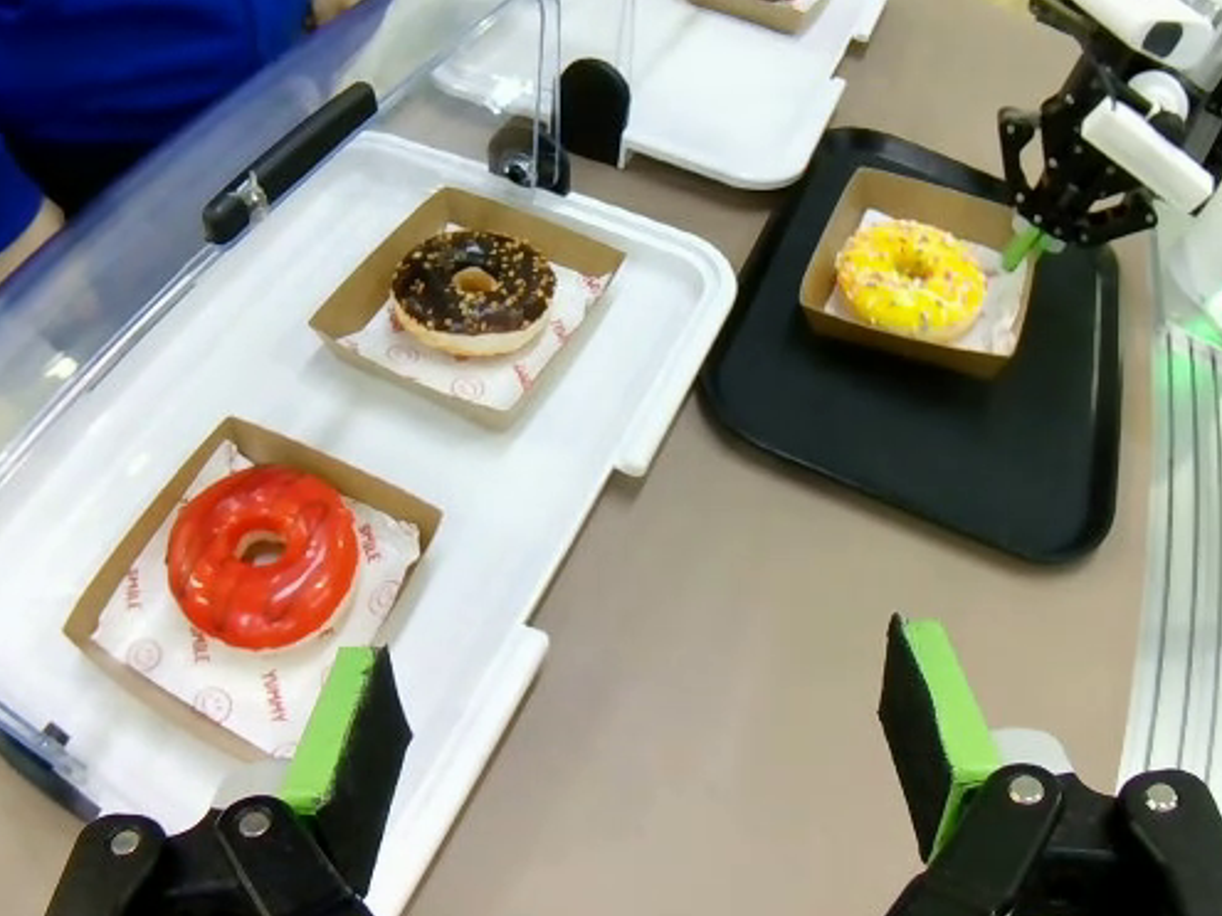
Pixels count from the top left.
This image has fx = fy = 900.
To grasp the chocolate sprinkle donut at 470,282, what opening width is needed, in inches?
3.7 in

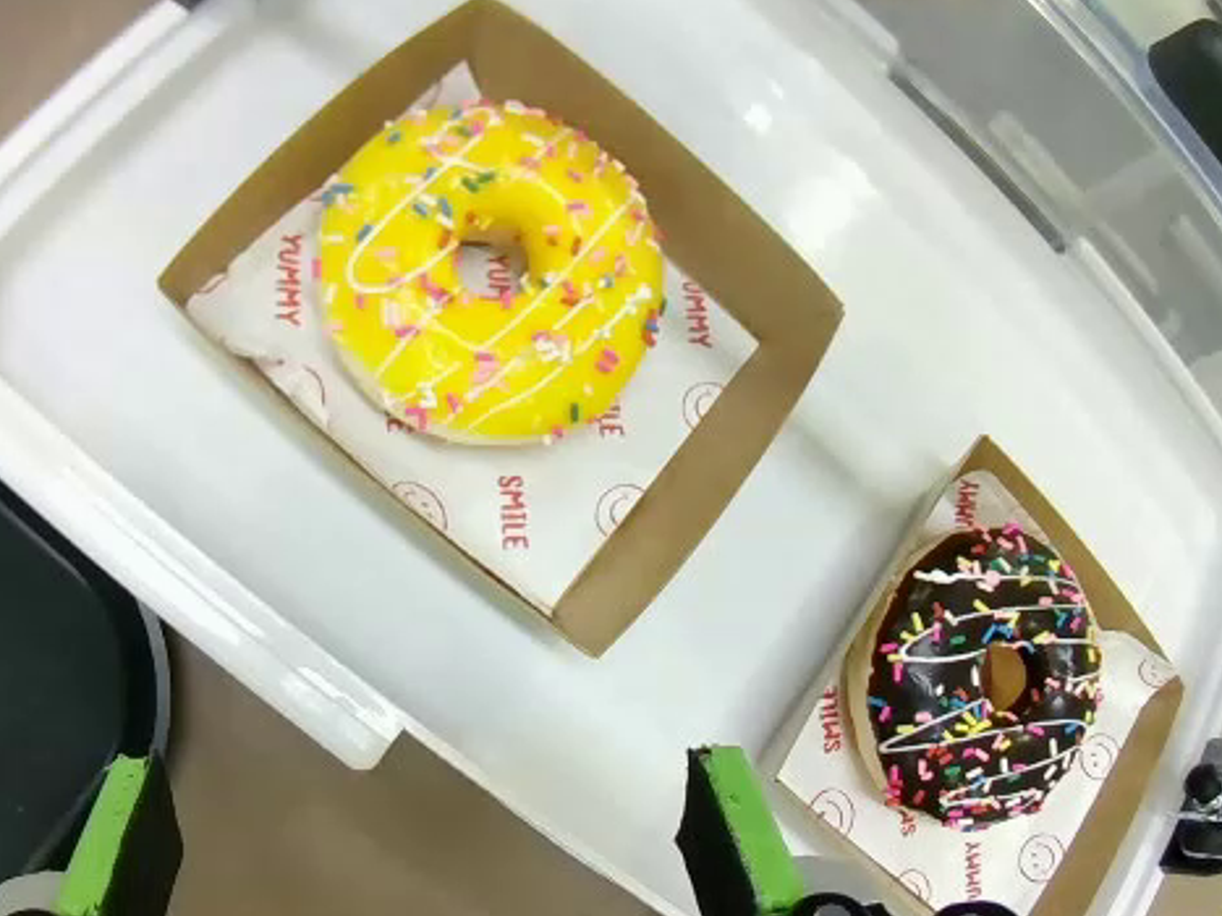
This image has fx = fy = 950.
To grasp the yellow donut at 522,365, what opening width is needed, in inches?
3.4 in

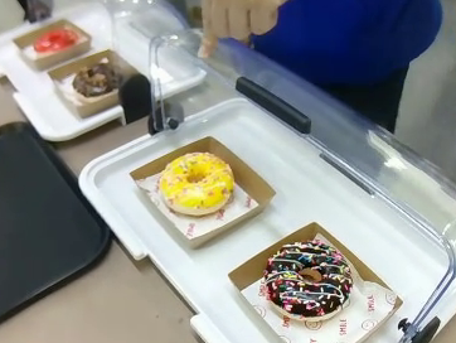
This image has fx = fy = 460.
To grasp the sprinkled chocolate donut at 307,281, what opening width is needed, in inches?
3.6 in

